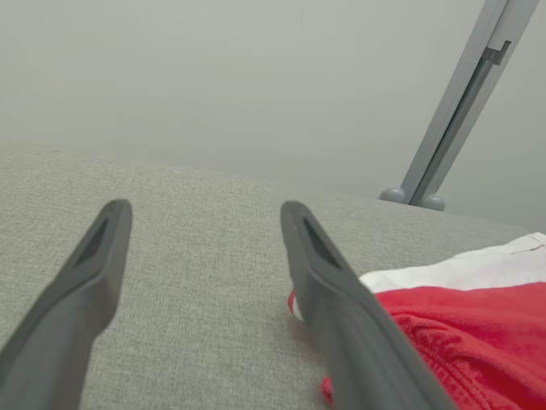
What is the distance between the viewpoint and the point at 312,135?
2.243 feet

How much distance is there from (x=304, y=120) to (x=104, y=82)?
0.344 metres

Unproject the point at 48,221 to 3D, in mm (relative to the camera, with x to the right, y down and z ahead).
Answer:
(-165, 12, 274)

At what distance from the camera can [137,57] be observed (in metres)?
0.609

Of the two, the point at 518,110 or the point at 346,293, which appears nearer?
the point at 346,293

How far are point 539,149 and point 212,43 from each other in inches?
22.25

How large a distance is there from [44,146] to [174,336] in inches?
11.54

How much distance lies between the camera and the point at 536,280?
31.9 cm

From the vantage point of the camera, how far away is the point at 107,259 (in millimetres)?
81

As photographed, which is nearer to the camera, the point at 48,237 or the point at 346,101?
the point at 48,237

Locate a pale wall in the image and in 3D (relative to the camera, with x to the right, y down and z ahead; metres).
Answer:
[187, 27], at (-0.131, -0.275, 0.587)

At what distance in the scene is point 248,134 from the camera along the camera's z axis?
2.234 ft

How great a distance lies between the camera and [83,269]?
77 mm

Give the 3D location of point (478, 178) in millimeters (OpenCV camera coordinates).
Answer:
(355, -48, 735)

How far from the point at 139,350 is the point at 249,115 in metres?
0.514

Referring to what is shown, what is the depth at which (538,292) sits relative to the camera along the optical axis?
0.971 feet

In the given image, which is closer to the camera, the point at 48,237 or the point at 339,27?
the point at 48,237

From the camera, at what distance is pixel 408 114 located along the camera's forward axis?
2.190 feet
